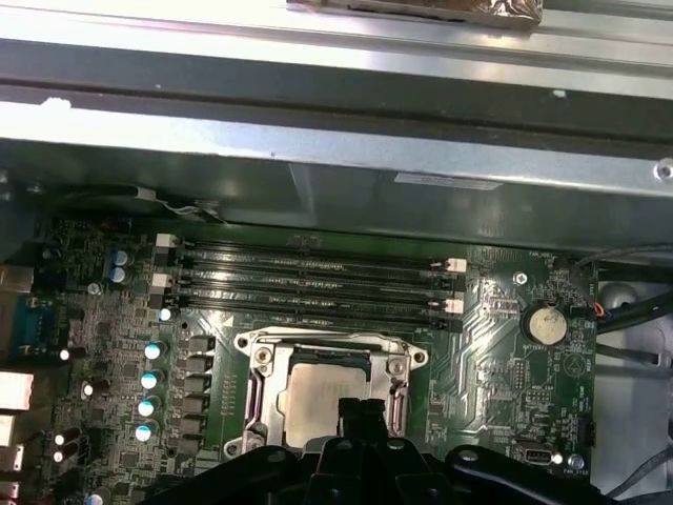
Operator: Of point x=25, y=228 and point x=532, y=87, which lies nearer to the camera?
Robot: point x=532, y=87
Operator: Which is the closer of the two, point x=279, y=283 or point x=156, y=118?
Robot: point x=156, y=118
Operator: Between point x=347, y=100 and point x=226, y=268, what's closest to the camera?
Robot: point x=347, y=100
